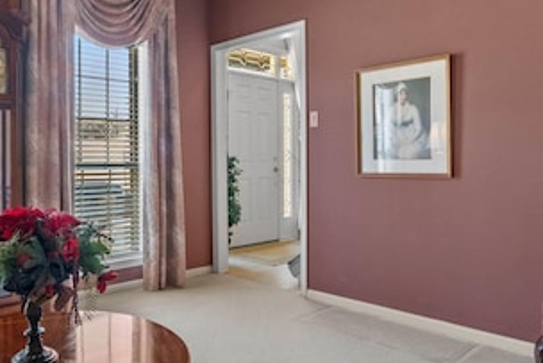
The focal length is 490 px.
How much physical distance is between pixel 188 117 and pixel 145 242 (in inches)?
47.8

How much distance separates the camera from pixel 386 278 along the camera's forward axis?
3583 millimetres

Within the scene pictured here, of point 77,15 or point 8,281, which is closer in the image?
point 8,281

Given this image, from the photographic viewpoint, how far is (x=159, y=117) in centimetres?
400

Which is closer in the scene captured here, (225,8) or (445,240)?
(445,240)

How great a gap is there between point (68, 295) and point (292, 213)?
5541 mm

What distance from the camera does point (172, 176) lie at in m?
4.10

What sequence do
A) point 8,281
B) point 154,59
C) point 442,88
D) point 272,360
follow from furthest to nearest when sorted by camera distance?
point 154,59 → point 442,88 → point 272,360 → point 8,281

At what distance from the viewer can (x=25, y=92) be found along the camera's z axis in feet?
10.1

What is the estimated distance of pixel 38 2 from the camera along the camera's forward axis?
3.14 metres

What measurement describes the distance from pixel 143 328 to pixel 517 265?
7.37 ft

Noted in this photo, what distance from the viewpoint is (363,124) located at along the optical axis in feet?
11.9

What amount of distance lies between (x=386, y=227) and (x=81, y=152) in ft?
7.70

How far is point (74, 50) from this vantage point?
11.6 feet

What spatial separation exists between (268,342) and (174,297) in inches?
44.0

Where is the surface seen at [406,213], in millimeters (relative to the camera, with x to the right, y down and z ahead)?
(860, 212, 3476)

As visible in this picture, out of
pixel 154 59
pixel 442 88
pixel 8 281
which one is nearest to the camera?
pixel 8 281

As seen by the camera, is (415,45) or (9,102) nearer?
(9,102)

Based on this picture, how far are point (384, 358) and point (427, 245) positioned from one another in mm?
858

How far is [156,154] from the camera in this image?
3.96m

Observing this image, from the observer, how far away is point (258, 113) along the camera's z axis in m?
6.27

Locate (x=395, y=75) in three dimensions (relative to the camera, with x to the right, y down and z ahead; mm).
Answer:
(791, -708, 3454)

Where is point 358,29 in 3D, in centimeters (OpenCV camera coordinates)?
(58, -109, 364)
